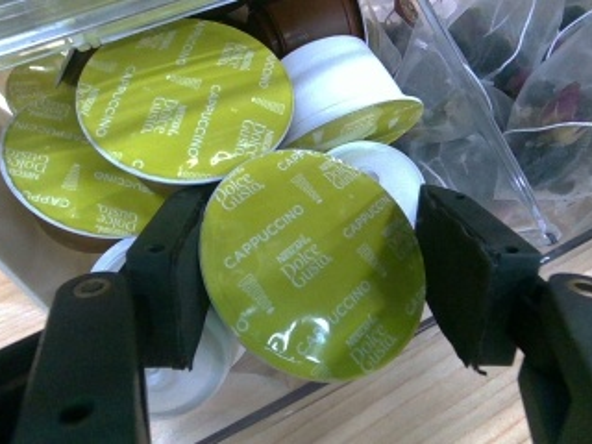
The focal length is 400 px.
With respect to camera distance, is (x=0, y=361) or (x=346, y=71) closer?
(x=0, y=361)

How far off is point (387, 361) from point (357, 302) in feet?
0.039

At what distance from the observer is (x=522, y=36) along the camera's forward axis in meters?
0.151

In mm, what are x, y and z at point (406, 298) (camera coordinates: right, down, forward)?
(21, 15, 78)

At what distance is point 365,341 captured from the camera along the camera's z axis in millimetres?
73

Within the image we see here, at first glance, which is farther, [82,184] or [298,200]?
[82,184]

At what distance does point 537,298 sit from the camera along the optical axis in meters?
0.072

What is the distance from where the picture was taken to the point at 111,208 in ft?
0.356

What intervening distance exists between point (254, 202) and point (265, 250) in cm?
1.0

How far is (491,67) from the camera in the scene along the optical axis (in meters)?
0.151

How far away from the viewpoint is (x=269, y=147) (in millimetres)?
97

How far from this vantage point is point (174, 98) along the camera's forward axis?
0.320 feet

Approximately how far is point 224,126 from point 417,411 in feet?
0.414

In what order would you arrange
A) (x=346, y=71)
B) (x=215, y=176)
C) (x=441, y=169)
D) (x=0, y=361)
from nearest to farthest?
(x=0, y=361), (x=215, y=176), (x=346, y=71), (x=441, y=169)

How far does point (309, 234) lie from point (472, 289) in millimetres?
33

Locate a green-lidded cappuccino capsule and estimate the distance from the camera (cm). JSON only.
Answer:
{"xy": [315, 250], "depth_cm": 7.7}

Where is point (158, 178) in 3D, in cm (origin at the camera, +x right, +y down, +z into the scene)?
(-3.1, -1.0, 9.1)

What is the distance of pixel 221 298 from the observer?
74mm
